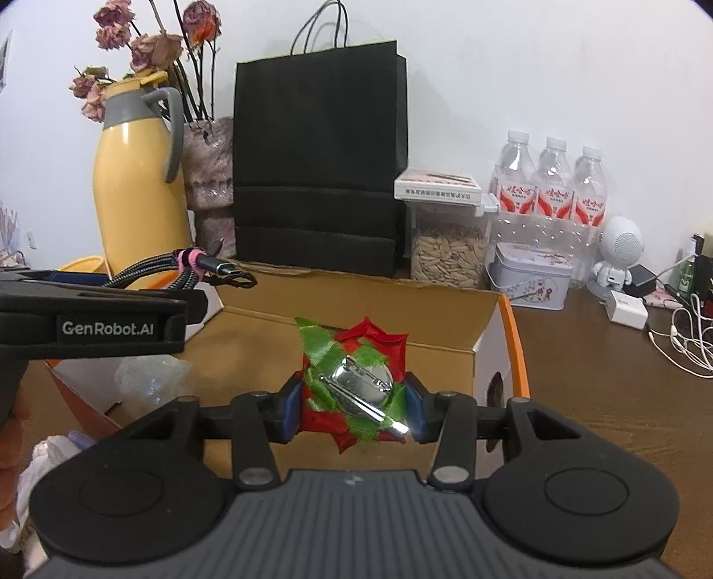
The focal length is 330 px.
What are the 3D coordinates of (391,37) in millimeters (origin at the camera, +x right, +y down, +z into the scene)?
(56, -409, 402)

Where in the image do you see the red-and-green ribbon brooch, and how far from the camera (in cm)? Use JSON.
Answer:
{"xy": [352, 379], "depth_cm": 12.7}

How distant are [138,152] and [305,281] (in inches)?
11.07

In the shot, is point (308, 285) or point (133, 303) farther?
point (308, 285)

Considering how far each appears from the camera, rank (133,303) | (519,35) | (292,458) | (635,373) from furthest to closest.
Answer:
(519,35) > (635,373) > (292,458) > (133,303)

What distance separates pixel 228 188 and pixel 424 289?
0.36 m

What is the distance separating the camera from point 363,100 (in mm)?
364

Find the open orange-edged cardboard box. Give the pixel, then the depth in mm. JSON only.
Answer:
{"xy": [495, 352], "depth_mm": 247}

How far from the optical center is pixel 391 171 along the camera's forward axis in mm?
393

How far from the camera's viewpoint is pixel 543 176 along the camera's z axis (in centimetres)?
41.4

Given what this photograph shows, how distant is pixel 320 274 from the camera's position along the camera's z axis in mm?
325

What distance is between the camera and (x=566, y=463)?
5.2 centimetres

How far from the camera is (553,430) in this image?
0.07 meters

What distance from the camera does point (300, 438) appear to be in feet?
0.75

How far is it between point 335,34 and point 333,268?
0.39 m

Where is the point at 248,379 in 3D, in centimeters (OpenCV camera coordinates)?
(-9.6, 7.4, 28.3)

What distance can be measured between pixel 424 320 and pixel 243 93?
1.340 feet

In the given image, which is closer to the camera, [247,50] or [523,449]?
[523,449]

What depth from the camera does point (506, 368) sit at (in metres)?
0.21
